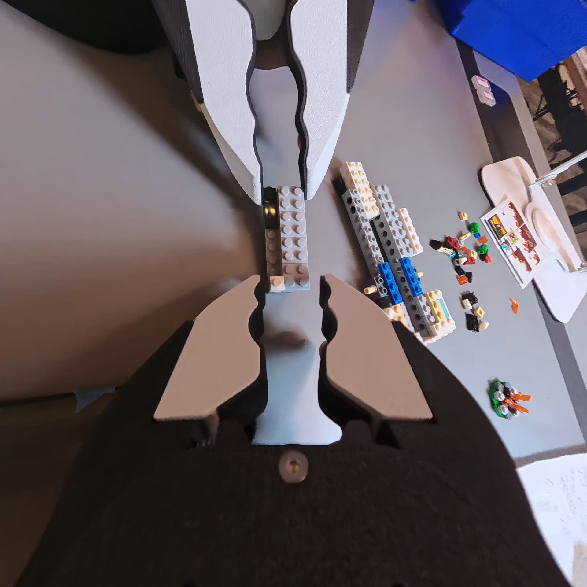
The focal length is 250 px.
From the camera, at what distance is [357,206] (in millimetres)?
193

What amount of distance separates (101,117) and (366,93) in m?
0.245

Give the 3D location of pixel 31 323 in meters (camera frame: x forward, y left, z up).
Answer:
(0.108, 0.115, -0.013)

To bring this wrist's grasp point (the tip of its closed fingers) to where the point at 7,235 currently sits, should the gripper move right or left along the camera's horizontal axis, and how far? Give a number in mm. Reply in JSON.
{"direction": "left", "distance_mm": 130}

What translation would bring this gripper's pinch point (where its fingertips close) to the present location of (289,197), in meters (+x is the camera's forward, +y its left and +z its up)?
(0.006, 0.002, 0.050)

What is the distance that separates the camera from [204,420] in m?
0.062

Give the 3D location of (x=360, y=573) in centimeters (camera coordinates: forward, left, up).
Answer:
(3.8, -1.0, -4.3)

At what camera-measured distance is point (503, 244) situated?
0.976 feet

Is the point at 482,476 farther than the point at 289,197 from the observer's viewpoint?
No

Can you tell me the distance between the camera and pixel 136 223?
136 mm

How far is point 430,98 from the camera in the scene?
1.031 ft

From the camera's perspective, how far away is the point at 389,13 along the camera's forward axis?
0.324 metres

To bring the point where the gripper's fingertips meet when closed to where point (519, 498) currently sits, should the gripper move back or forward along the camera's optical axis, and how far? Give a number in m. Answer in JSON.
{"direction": "back", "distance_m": 0.096}

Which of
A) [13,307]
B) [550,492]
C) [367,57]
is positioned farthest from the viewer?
[367,57]

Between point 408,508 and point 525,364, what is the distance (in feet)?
1.022

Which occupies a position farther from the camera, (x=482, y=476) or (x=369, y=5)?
(x=369, y=5)

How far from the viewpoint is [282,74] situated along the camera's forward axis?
21.3 centimetres

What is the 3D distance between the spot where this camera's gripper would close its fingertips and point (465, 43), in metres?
0.567

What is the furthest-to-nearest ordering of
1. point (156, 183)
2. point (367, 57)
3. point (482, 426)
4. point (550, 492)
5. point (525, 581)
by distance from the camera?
point (367, 57), point (550, 492), point (156, 183), point (482, 426), point (525, 581)

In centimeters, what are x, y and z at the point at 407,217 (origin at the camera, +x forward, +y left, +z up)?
(20.3, -9.4, 6.3)

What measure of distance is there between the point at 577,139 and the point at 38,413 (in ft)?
6.576

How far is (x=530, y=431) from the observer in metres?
0.235

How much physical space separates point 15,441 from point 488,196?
1.491 ft

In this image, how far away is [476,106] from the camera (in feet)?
1.213

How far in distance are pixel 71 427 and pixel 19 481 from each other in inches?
0.74

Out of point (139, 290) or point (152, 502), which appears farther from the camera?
point (139, 290)

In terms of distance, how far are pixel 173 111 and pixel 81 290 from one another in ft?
0.419
